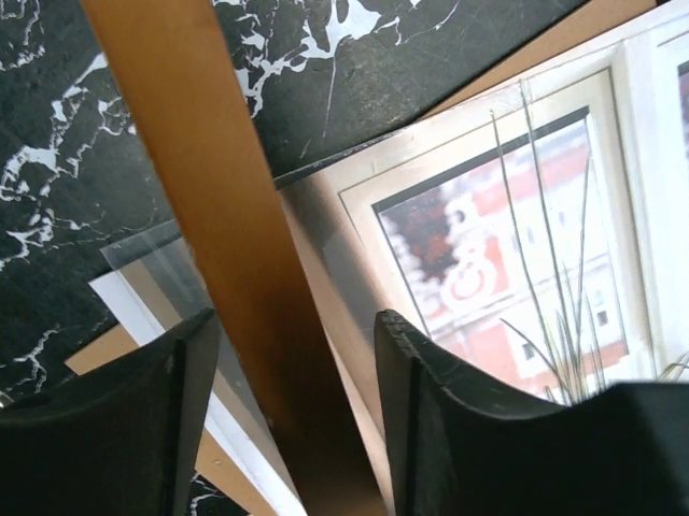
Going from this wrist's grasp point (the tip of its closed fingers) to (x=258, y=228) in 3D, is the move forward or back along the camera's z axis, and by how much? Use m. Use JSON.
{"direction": "back", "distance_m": 0.025}

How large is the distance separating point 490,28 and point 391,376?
14.8 cm

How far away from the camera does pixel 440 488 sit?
0.075m

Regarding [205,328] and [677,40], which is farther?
[677,40]

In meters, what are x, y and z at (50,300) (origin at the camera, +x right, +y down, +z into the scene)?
(-0.138, 0.020, 0.209)

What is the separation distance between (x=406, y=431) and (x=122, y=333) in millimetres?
167

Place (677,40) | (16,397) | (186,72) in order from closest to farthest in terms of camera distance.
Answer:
(186,72) < (677,40) < (16,397)

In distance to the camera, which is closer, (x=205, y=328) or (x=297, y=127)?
(x=205, y=328)

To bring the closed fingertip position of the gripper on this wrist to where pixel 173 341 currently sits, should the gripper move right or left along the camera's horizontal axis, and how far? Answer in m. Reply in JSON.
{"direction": "left", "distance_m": 0.024}

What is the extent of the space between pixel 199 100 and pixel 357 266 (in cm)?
12.5

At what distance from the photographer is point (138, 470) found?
0.262 feet

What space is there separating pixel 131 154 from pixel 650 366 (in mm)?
300

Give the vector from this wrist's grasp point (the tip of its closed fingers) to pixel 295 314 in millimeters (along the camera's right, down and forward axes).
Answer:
(2, -3, -15)

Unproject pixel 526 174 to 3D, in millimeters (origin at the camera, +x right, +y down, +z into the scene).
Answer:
(81, -37, 214)

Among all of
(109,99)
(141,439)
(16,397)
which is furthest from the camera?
(16,397)

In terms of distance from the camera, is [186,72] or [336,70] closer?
[186,72]

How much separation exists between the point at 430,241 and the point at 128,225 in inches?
5.38

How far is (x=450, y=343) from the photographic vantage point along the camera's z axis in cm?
25.0

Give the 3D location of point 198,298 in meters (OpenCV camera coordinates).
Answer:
(-0.069, 0.019, 0.216)

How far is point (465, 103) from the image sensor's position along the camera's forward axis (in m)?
0.195

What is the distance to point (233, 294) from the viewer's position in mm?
127

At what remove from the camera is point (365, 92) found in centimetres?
19.2

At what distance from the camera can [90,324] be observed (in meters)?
0.217

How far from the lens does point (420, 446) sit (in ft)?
0.288

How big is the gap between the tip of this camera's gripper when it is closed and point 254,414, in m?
0.127

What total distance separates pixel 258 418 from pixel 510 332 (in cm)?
14.4

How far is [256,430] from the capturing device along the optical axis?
10.10 inches
